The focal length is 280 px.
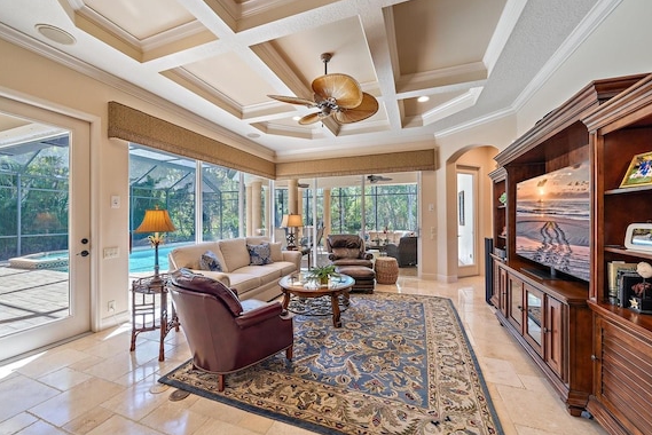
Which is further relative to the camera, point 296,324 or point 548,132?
point 296,324

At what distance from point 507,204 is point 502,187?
28.1 inches

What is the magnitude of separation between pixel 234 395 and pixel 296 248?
442cm

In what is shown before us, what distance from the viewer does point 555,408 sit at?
188 centimetres

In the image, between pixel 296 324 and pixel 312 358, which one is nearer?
pixel 312 358

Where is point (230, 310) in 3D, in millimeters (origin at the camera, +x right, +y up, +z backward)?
(-713, -702, -2039)

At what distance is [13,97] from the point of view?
2.49 m

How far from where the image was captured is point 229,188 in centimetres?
560

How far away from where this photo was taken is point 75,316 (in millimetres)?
2944

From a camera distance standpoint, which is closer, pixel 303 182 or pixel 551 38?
pixel 551 38

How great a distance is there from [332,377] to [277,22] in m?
2.97

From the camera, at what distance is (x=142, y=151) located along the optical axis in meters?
3.88

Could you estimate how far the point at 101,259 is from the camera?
3104 millimetres

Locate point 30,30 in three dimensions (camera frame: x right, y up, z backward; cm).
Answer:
(-260, 164, -244)

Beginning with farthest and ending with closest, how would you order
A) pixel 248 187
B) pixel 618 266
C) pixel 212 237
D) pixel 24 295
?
pixel 248 187
pixel 212 237
pixel 24 295
pixel 618 266

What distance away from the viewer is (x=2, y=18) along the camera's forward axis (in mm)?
2298

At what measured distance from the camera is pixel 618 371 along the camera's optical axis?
1548 millimetres

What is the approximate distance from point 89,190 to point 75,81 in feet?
3.76

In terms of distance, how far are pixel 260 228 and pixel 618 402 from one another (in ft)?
20.2

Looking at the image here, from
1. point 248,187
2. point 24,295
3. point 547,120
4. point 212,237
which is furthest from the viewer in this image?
point 248,187

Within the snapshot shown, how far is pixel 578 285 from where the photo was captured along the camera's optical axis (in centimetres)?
221

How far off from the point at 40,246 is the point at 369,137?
16.9ft

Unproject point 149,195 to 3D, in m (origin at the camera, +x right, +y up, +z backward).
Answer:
(-2.73, 0.34, -4.24)
